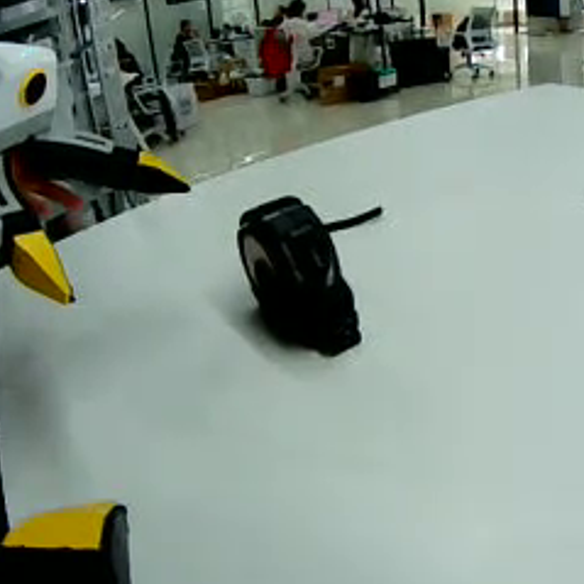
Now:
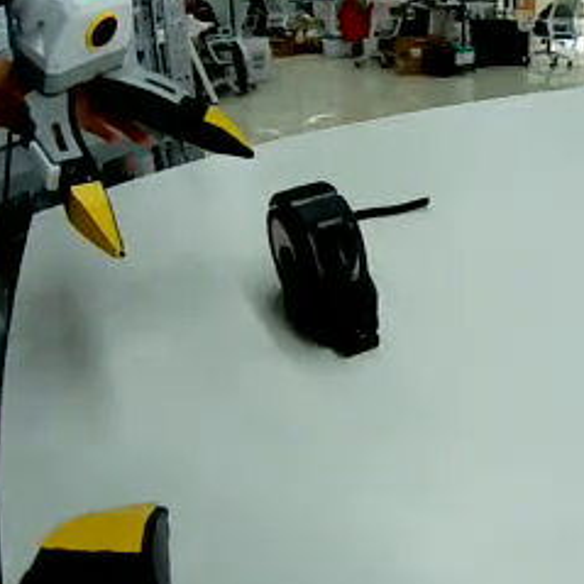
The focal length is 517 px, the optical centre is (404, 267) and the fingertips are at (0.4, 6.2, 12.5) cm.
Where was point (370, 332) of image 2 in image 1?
[352, 330]
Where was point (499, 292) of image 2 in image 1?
[465, 282]
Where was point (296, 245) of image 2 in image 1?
[272, 256]
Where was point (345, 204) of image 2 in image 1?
[312, 213]
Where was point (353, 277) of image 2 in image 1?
[328, 281]
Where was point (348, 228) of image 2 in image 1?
[319, 234]
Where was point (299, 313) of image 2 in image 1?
[279, 322]
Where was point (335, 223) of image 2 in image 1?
[307, 230]
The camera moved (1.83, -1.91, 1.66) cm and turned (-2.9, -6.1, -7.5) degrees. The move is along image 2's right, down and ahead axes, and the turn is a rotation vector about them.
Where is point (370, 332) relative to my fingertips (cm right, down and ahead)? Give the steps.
Match in image 1: (352, 330)
Lens distortion: small
Corrected for the turn = (352, 330) rotated by (2.9, 6.1, 7.5) degrees = (401, 300)
Shift in y = 300 - 332 = -32 px
Pixels from centre = 300 - 267 = 33 px
Depth = (focal length * move down - pixels from centre * move ahead) / shift = (517 * (-1.91) - 33 * 1.66) / (-32) = (-987.47 - 54.78) / (-32) = -1042.25 / (-32) = 32.6 cm
Right of the camera = (x - centre x) * depth / focal length = (370 - 404) * 32.6 / 517 = -2.1 cm
Down from the camera = (y - centre y) * depth / focal length = (332 - 267) * 32.6 / 517 = 4.1 cm
From the fingertips = (right, down, depth) - fingertips = (-2.1, 4.1, 32.6) - (0.4, 6.2, 12.5) = (-2.5, -2.1, 20.1) cm
Would closing now pinch that exact spot? no
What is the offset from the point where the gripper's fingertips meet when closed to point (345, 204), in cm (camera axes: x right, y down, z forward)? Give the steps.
Match in image 1: (312, 213)
Lens distortion: small
Corrected for the turn = (312, 213) rotated by (2.9, 6.1, 7.5) degrees = (377, 179)
Shift in x = 377 - 345 = 32 px
Pixels from centre = 377 - 404 = -27 px
Depth = (focal length * move right - pixels from centre * move ahead) / shift = (517 * 1.83 - (-27) * 1.66) / 32 = (946.11 - (-44.82)) / 32 = 990.93 / 32 = 31.0 cm
Right of the camera = (x - centre x) * depth / focal length = (345 - 404) * 31.0 / 517 = -3.5 cm
Down from the camera = (y - centre y) * depth / focal length = (204 - 267) * 31.0 / 517 = -3.8 cm
From the fingertips = (right, down, depth) - fingertips = (-3.5, -3.8, 31.0) - (0.4, 6.2, 12.5) = (-3.9, -10.0, 18.5) cm
Would closing now pinch that exact spot? no
